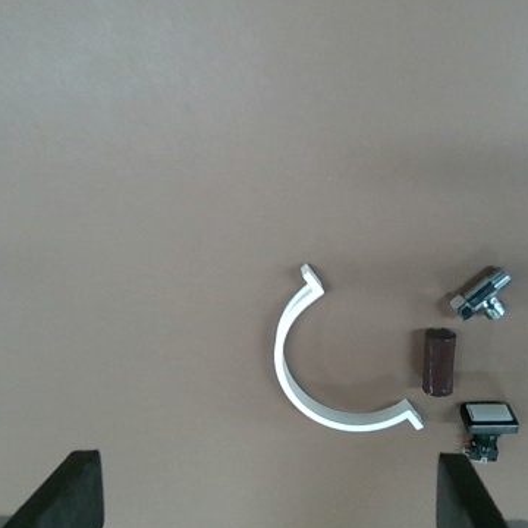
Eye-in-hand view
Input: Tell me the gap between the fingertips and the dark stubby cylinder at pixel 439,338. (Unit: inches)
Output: roughly 15.8 inches
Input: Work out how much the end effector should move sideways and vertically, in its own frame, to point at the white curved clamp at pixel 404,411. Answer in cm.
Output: Aligning the claw with the white curved clamp at pixel 404,411 in the gripper's own frame takes 10.8 centimeters to the right and 11.3 centimeters down.
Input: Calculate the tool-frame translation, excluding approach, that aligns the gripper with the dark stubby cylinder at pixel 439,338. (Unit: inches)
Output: Shift 5.4 inches to the right and 1.4 inches down.
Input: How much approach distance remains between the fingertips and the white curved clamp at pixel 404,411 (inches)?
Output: I'd say 15.5 inches.
